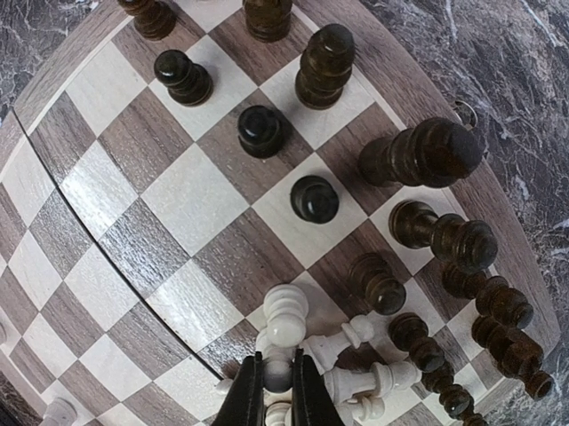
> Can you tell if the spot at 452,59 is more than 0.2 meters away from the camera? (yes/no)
no
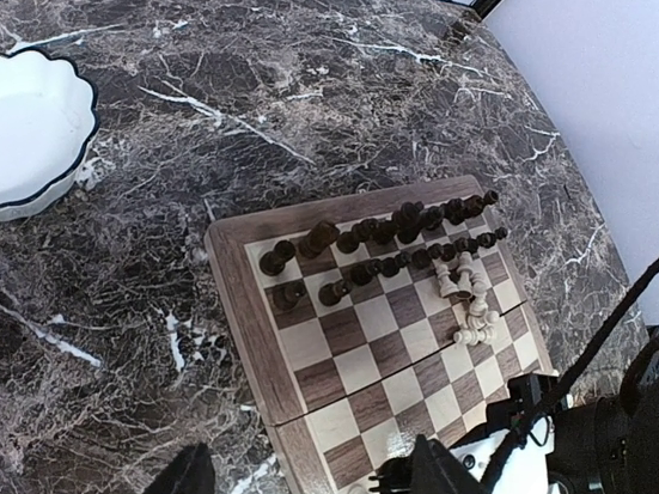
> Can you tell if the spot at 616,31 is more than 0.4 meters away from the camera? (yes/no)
yes
